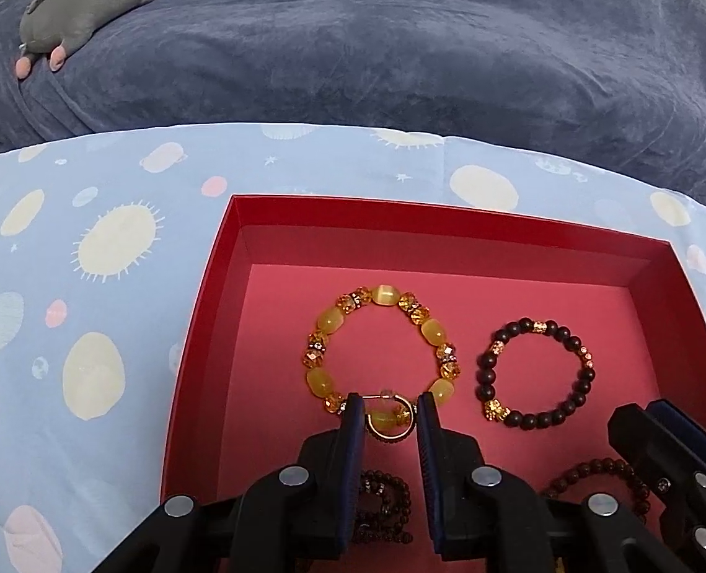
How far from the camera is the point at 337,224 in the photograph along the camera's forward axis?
17.5 centimetres

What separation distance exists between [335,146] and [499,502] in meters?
0.256

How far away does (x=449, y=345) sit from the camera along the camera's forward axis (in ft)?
0.559

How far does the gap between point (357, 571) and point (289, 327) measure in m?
0.115

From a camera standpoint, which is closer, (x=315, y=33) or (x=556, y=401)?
(x=556, y=401)

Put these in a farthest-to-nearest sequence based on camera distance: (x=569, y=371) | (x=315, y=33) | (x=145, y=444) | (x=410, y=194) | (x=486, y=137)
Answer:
1. (x=486, y=137)
2. (x=315, y=33)
3. (x=410, y=194)
4. (x=569, y=371)
5. (x=145, y=444)

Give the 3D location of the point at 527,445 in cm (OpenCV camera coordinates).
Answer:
(7.9, 7.3, 15.1)

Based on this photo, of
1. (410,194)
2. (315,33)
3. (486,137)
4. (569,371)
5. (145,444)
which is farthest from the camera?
(486,137)

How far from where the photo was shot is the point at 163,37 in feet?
1.861

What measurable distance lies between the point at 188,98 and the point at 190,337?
0.666m

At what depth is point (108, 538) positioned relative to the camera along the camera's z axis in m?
0.118

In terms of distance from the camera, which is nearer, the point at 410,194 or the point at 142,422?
the point at 142,422

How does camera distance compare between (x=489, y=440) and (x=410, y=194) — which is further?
(x=410, y=194)

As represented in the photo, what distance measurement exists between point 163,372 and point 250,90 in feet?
1.966

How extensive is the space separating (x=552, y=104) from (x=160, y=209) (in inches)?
27.02

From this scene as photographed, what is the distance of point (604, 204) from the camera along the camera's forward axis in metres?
0.255

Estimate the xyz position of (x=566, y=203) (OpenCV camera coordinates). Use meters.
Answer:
(0.159, -0.065, 0.251)

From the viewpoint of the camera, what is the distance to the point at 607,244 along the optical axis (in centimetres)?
17.2

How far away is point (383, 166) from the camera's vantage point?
256mm

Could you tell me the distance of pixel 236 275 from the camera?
0.571 ft

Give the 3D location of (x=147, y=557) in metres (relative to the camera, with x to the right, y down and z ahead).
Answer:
(-0.043, 0.053, 0.054)

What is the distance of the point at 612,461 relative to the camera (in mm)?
139

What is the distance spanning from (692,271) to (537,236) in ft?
0.623
